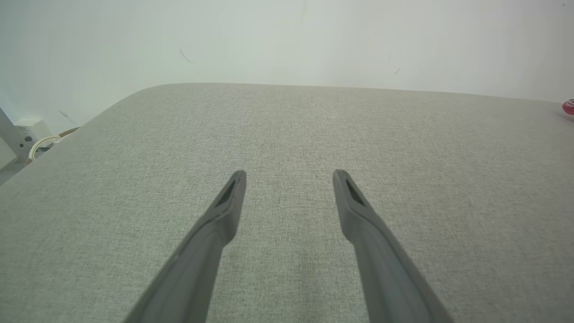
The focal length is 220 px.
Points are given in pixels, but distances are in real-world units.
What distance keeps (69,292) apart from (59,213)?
7.9 cm

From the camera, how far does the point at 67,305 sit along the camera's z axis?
13.1 cm

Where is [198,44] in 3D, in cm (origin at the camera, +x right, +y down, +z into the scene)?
(-22.0, -32.3, 53.2)

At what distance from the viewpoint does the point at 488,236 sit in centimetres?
16.8

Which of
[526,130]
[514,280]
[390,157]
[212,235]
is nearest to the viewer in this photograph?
[212,235]

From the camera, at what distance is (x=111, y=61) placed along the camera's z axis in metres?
0.554

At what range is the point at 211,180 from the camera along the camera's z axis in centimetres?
20.5

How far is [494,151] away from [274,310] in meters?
0.302

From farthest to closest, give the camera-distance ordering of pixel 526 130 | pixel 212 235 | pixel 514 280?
pixel 526 130
pixel 514 280
pixel 212 235

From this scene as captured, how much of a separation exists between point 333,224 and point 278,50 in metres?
0.509

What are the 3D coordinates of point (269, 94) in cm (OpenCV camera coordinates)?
(-2.9, -13.3, 36.8)

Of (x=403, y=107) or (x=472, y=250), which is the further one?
(x=403, y=107)

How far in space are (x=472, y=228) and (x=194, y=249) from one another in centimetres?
21.1

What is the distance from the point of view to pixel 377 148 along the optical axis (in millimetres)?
242

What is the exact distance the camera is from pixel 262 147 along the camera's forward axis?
0.238m

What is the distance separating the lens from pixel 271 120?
0.934 feet

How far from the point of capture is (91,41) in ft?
1.724

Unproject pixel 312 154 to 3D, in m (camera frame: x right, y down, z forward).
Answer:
(0.028, -0.020, 0.232)

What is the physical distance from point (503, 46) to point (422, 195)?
639 millimetres

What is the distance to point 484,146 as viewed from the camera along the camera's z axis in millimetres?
254

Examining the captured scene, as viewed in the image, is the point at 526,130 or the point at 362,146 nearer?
the point at 362,146

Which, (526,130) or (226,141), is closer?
(226,141)

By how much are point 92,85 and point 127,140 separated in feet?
1.758
